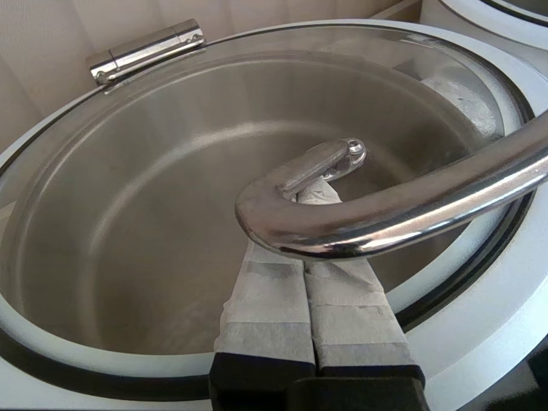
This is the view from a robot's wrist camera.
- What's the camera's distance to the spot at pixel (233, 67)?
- Approx. 35.9 cm
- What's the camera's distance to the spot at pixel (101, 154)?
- Approx. 32.1 cm
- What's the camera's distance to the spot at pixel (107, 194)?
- Approx. 32.7 cm
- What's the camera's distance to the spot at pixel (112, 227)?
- Approx. 32.7 cm
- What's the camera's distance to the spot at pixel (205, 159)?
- Approx. 37.2 cm
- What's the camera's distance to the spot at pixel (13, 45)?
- Approx. 34.6 cm
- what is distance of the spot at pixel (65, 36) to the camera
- Approx. 36.6 cm
